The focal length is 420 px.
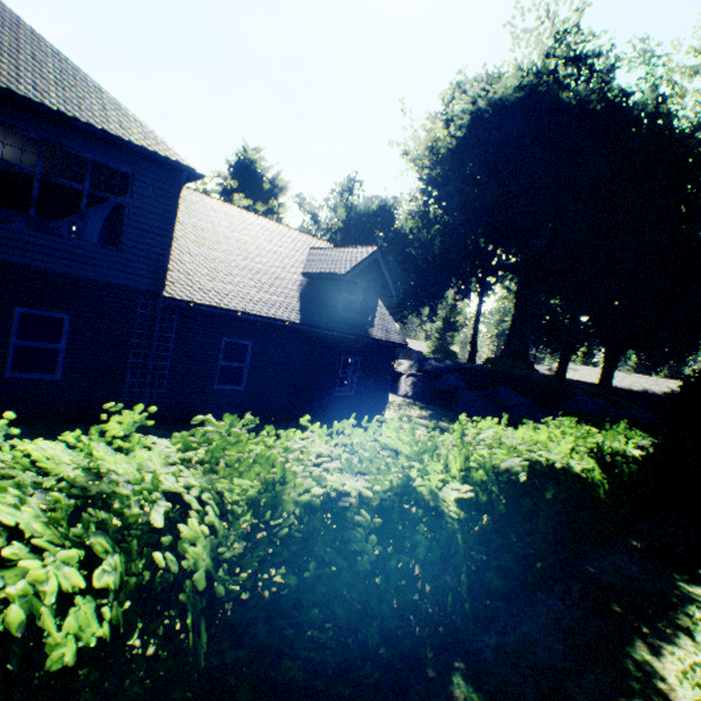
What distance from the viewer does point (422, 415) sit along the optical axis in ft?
72.8

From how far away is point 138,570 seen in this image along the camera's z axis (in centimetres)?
240

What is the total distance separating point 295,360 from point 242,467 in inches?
472

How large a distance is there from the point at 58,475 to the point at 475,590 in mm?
5071

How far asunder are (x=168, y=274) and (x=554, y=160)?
3003 centimetres

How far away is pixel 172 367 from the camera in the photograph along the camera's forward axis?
12.2 m

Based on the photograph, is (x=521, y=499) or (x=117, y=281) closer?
(x=521, y=499)

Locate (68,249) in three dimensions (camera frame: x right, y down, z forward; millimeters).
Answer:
(-6631, -2368, 10144)

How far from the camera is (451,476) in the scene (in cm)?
519

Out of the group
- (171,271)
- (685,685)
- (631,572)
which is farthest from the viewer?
(171,271)

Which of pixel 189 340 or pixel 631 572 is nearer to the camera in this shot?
pixel 631 572

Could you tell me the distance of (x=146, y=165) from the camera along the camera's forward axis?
36.1 feet

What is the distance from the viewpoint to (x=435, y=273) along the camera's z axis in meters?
49.5

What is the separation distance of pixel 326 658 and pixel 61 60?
14.8 meters

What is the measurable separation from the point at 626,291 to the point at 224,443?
1968 inches

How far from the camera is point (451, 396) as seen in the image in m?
28.4

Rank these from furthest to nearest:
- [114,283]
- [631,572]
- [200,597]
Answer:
[114,283] → [631,572] → [200,597]

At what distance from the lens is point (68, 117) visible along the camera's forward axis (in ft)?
31.0

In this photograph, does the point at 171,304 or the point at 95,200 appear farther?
the point at 95,200

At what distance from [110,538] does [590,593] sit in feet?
24.6

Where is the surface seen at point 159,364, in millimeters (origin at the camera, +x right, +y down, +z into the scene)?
(-5301, 404, 11877)

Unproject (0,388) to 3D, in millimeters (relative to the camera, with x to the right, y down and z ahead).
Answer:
(-7860, 863, 9652)

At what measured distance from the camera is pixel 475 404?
2671 centimetres
